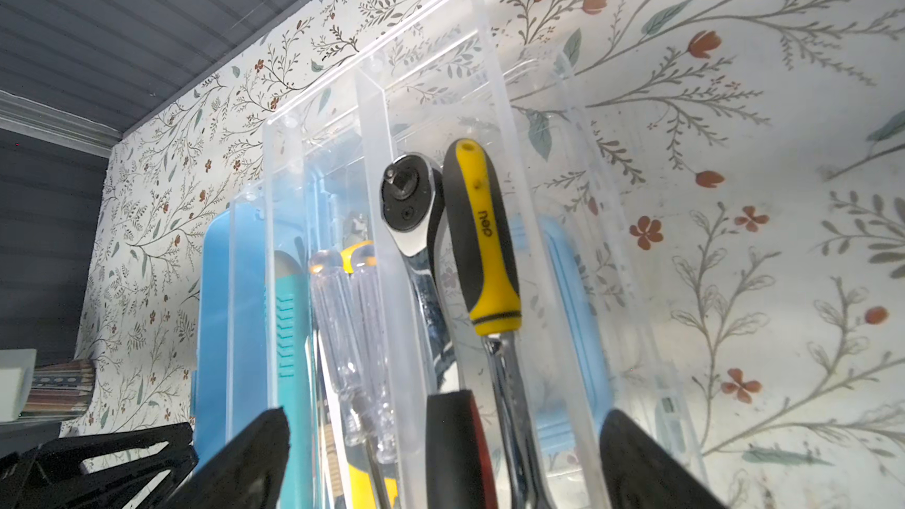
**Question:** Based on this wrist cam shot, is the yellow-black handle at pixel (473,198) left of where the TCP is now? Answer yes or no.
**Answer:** No

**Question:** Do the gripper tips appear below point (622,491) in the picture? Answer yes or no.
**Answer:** No.

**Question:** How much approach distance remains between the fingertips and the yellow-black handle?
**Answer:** 4.7 centimetres forward.

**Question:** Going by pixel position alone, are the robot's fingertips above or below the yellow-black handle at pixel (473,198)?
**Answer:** Below.

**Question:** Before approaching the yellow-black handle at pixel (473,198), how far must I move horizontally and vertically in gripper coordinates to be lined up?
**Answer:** 1.1 centimetres right; 4.4 centimetres up.

